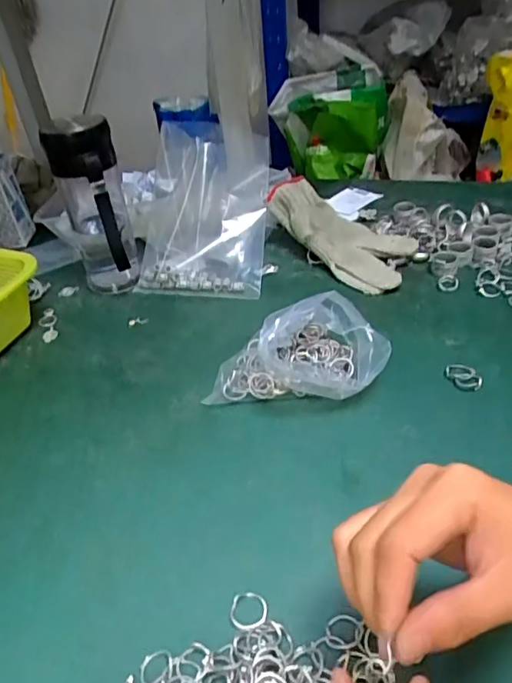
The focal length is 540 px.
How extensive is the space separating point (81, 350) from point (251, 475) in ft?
0.778

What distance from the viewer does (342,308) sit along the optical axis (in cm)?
45.6

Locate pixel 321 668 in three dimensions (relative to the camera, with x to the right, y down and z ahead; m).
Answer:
(0.035, 0.174, 0.289)

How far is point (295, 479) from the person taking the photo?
1.305ft

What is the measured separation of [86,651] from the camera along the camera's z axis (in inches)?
12.49

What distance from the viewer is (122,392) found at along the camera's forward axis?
48.5 centimetres

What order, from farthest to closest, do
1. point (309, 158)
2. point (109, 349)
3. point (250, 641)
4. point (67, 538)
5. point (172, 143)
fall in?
point (309, 158) > point (172, 143) > point (109, 349) > point (67, 538) > point (250, 641)

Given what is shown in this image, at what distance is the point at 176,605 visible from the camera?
33.3 centimetres

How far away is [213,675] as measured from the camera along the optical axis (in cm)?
29.3

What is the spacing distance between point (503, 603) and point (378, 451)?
19.1 cm

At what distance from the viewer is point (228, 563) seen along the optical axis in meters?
0.353

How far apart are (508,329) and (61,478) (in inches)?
16.10

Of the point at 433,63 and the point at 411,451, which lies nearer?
the point at 411,451

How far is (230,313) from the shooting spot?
1.901 ft

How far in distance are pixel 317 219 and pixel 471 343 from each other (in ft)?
0.794

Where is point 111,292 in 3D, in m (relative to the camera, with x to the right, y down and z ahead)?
(-0.166, -0.056, 0.622)

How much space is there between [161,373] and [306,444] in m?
0.162

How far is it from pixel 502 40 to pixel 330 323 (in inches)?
50.00

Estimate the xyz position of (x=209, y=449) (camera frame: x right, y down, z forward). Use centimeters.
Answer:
(-3.7, 8.5, 42.7)

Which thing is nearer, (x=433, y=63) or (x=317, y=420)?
(x=317, y=420)

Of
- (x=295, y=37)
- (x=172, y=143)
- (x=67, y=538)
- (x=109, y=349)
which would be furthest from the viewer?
(x=295, y=37)

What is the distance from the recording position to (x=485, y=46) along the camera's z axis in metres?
1.385
